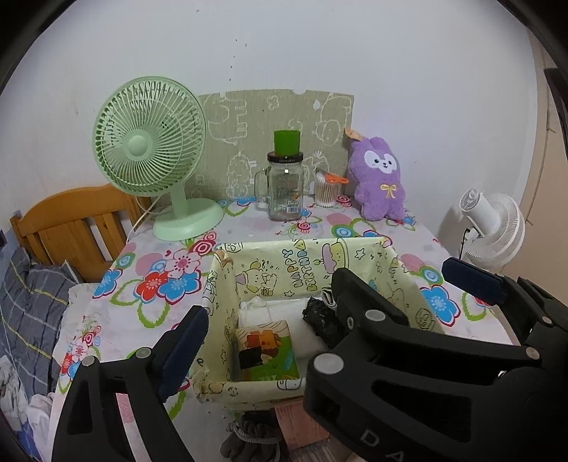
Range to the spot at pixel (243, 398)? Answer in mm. Roughly 109 mm.
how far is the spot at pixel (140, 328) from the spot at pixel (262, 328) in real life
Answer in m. Roughly 0.190 m.
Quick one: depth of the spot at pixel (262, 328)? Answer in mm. Roughly 199 mm.
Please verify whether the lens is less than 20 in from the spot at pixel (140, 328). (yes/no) Yes.
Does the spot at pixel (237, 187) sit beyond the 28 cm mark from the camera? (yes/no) Yes.
